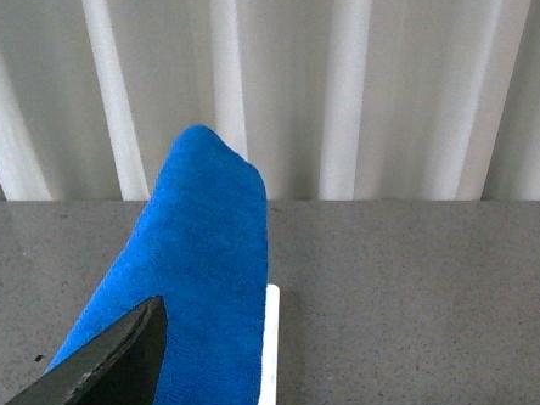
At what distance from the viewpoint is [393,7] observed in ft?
1.851

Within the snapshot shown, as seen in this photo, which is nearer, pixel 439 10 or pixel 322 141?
pixel 439 10

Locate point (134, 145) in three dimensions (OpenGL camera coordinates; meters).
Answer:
(-0.174, 0.073, -0.647)

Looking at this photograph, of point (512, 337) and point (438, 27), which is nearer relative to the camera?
point (512, 337)

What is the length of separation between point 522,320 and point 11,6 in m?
0.666

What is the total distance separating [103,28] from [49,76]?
0.406 ft

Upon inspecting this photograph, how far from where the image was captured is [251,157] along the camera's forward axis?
65.5 cm

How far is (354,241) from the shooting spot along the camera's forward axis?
613 millimetres

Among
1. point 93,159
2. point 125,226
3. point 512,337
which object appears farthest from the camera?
point 93,159

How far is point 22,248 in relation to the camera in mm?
605

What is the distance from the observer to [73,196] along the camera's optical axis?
726mm

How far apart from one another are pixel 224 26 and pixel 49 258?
0.339 m

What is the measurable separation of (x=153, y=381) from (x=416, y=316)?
443mm

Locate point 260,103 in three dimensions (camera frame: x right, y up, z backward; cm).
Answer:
(-1.0, 12.5, -62.3)

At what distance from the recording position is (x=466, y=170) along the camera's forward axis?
669 mm

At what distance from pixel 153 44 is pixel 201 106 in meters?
0.099

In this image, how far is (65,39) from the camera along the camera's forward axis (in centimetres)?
61.7

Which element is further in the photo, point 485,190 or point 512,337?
point 485,190

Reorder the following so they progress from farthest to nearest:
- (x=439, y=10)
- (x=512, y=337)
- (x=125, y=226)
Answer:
1. (x=125, y=226)
2. (x=439, y=10)
3. (x=512, y=337)

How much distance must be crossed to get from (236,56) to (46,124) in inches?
10.75

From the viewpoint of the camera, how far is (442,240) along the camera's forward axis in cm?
61.5

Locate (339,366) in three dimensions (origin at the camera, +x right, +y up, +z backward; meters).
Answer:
(0.065, -0.151, -0.438)

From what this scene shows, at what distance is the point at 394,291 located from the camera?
52.8 centimetres
